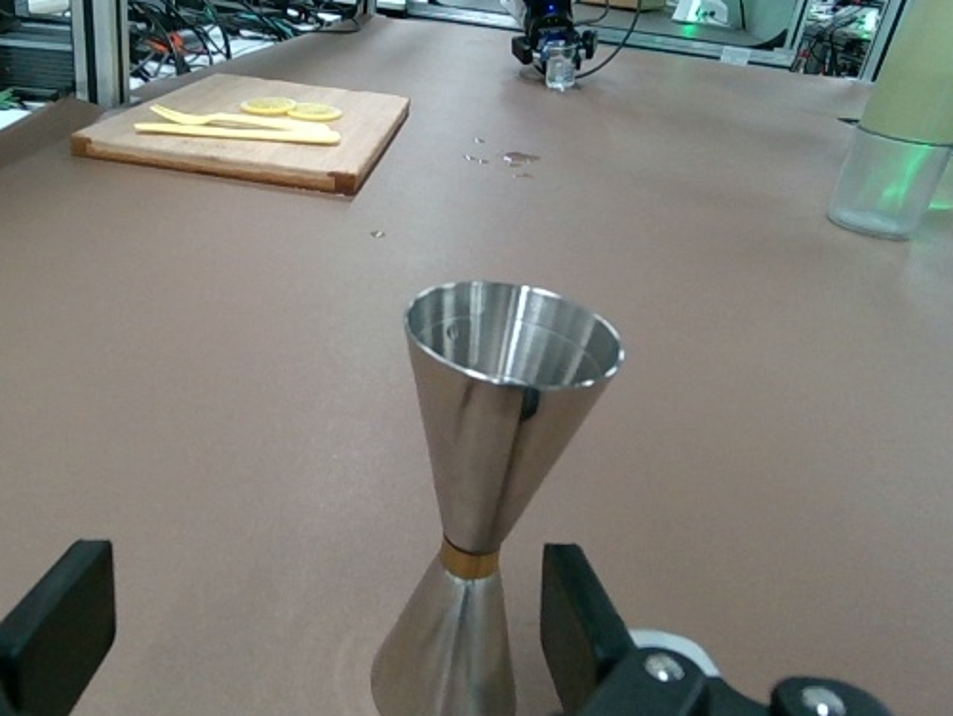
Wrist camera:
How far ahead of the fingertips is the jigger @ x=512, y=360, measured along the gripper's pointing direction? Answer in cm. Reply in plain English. I'd say 1.7 centimeters.
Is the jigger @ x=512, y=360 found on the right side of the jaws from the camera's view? Yep
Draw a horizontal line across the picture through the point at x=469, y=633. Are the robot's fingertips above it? Yep.
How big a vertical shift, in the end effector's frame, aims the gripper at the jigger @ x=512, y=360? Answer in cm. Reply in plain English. Target offset 4.1 centimeters up.
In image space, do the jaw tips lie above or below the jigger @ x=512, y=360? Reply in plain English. In the frame, the jaw tips are below the jigger @ x=512, y=360.
